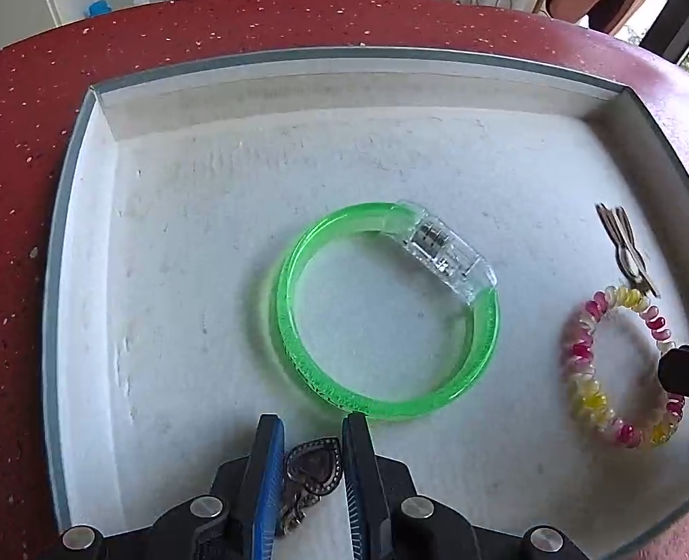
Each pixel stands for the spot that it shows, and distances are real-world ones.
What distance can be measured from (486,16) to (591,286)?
0.744ft

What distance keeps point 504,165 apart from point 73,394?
0.639ft

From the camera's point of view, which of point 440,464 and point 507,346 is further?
point 507,346

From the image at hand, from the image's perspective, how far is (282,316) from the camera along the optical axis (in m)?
0.135

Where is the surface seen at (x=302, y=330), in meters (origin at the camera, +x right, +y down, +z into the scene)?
(-0.014, 0.017, 0.138)

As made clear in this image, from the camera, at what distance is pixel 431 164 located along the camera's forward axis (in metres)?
0.177

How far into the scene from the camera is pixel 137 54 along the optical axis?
201 mm

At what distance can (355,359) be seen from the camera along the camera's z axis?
136 mm

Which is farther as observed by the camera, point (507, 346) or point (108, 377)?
point (507, 346)

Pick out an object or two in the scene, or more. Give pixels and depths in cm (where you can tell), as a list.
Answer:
- dark heart-shaped ornament [312, 466]: 11.9 cm
- cream rabbit-shaped clip [626, 248]: 17.4 cm
- grey tray [58, 261]: 10.8 cm
- green bangle [289, 330]

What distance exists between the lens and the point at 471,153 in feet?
0.602

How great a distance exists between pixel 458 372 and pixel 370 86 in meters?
0.128

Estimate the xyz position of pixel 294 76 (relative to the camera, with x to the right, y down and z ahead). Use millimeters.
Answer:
(-20, -87, 163)

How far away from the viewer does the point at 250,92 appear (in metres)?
0.165

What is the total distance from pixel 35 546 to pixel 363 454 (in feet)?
0.407

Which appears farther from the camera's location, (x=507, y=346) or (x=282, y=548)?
(x=507, y=346)

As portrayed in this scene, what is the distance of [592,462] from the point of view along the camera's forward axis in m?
0.130

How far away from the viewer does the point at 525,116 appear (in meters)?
0.204
